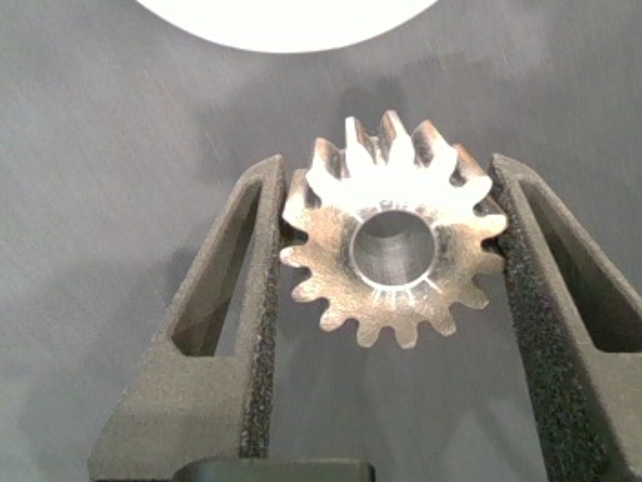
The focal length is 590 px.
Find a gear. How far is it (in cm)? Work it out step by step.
Location: (417, 253)
Opposite edges: (287, 221), (492, 238)
Apparent size = sqrt((492 - 287)^2 + (238 - 221)^2) = 206 px
Actual size: about 3.6 cm
Distance from the camera = focal length * actual size / apparent size = 590 * 3.6 / 206 = 10.3 cm
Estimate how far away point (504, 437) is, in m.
0.19
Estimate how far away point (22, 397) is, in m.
0.19
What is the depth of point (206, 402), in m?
0.07
